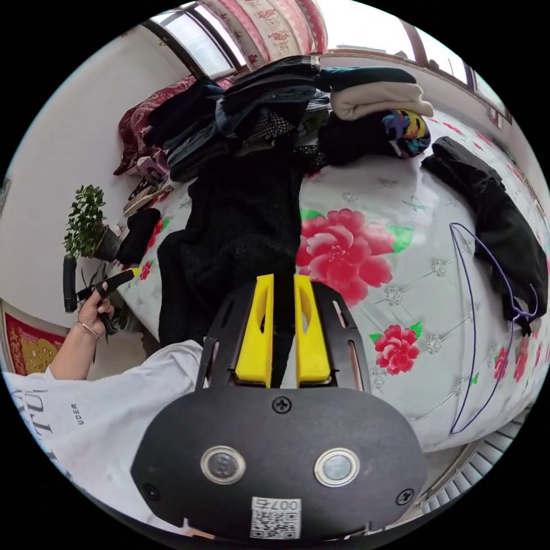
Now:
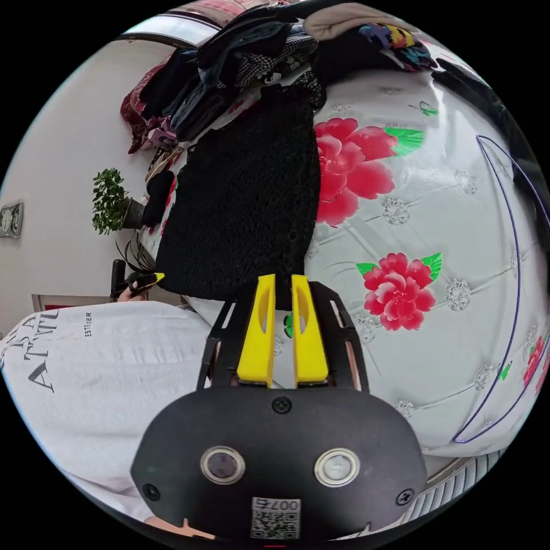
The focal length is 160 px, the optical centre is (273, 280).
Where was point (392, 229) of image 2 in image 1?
[391, 308]
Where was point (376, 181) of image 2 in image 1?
[380, 272]
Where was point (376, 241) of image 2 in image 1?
[381, 319]
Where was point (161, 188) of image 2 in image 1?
[146, 225]
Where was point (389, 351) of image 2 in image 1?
[394, 388]
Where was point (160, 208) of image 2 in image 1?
[142, 247]
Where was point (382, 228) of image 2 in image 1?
[385, 308]
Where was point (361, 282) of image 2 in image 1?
[373, 347]
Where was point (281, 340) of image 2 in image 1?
hidden
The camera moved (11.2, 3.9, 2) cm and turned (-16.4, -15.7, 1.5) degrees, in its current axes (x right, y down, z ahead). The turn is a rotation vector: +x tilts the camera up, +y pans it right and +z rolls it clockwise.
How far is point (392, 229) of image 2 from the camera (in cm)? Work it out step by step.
Same point in image 1: (391, 308)
Lens distortion: too large to triangulate
Depth ≈ 13.6 cm
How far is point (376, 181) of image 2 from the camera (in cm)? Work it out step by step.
Same point in image 1: (380, 272)
Lens distortion: too large to triangulate
Depth ≈ 14.4 cm
